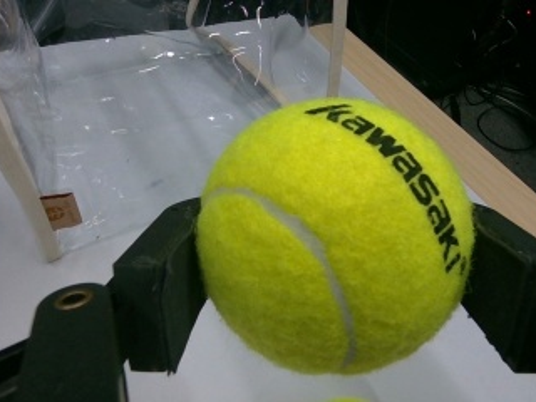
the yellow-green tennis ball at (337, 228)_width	0.06 m
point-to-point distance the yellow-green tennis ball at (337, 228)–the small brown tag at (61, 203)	0.22 m
